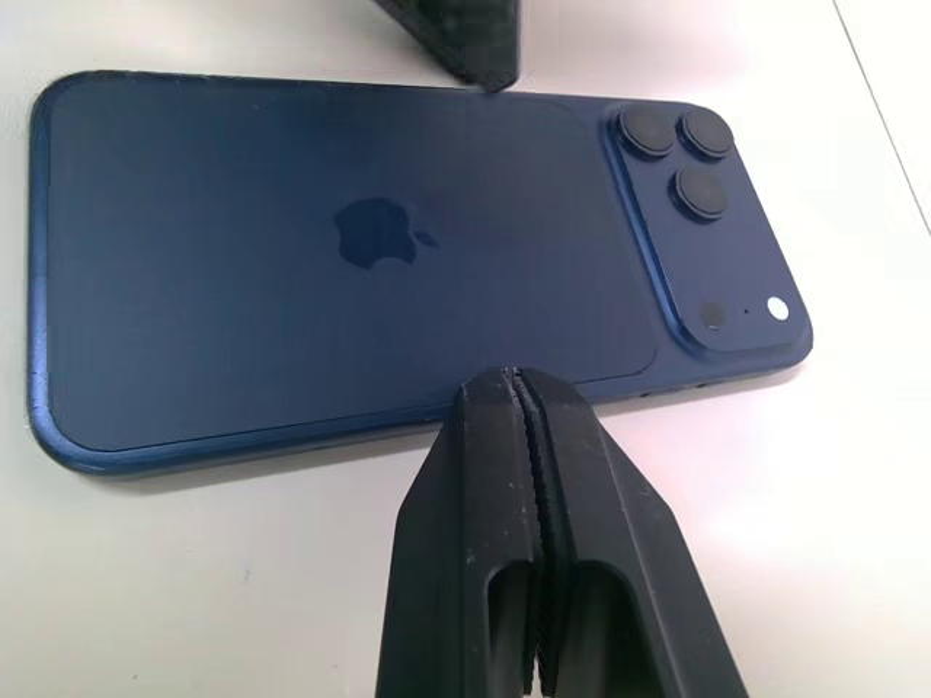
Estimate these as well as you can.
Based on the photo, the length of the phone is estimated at 162mm.
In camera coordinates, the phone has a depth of 104mm.
